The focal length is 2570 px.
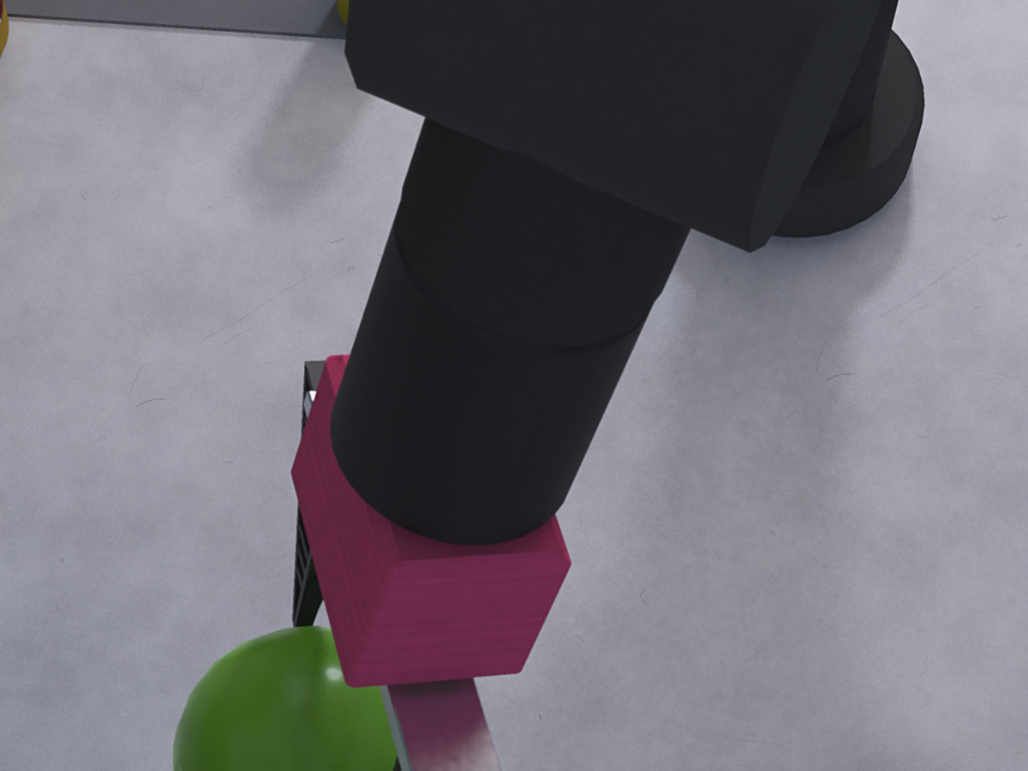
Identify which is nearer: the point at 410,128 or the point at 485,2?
the point at 485,2

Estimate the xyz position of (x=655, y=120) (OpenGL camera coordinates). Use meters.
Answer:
(0.024, 0.046, -0.441)

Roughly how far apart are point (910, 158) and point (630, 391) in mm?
143

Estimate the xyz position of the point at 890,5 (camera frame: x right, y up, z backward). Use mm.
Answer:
(133, 134, -904)

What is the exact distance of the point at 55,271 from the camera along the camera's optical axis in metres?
0.980

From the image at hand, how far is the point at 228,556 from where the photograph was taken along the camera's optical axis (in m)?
0.927

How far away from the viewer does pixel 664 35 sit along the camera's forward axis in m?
0.435

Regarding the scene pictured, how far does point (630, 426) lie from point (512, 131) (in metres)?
0.498

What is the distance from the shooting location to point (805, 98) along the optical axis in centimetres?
44.8

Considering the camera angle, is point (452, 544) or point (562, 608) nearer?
point (452, 544)

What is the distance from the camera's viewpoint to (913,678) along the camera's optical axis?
90.9 centimetres

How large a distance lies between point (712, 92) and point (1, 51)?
0.637 metres

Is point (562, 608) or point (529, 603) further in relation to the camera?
point (562, 608)

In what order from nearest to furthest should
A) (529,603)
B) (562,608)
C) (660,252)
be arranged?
(660,252), (529,603), (562,608)

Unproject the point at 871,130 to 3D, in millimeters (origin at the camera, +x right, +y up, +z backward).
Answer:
(136, 97, -973)

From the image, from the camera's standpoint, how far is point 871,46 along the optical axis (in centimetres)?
92.1

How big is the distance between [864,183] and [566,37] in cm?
53.9

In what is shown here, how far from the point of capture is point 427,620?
1.862ft

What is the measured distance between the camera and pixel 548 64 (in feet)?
1.454

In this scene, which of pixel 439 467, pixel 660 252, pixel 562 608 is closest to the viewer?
pixel 660 252

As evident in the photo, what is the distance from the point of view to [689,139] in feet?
1.446

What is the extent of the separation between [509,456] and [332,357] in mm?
70

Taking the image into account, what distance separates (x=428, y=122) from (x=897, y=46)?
1.723 ft
